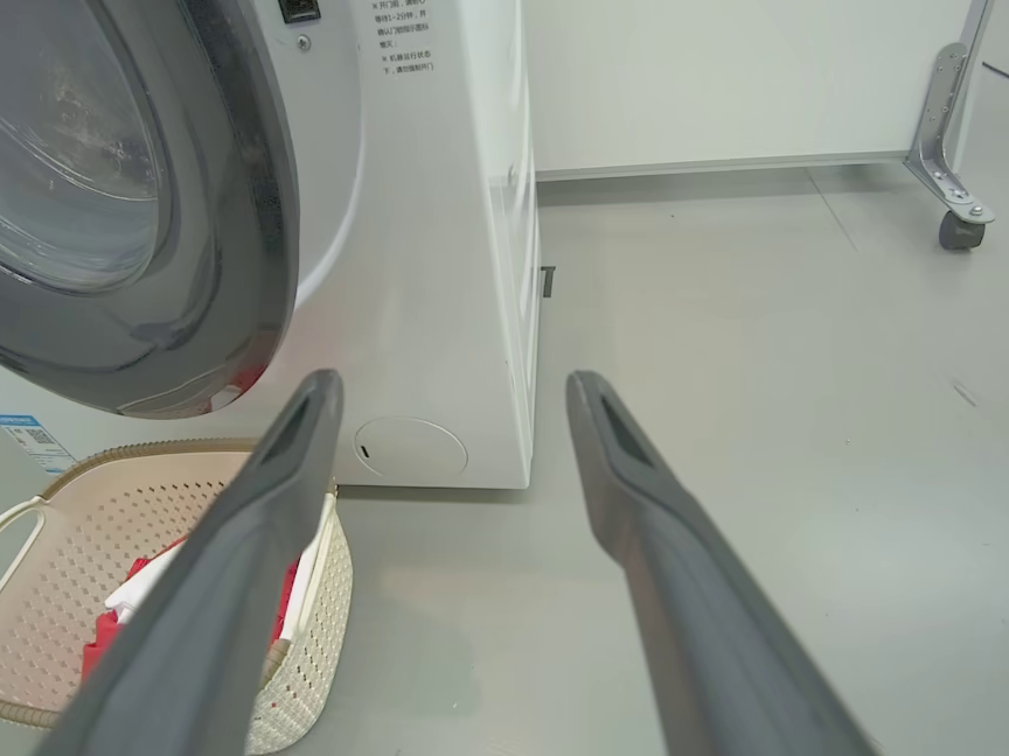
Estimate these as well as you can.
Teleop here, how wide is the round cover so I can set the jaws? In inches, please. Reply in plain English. Edge to edge, the round cover spans 4.3 inches.
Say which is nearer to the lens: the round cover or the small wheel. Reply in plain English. Between the small wheel and the round cover, the nearer to the camera turns out to be the round cover.
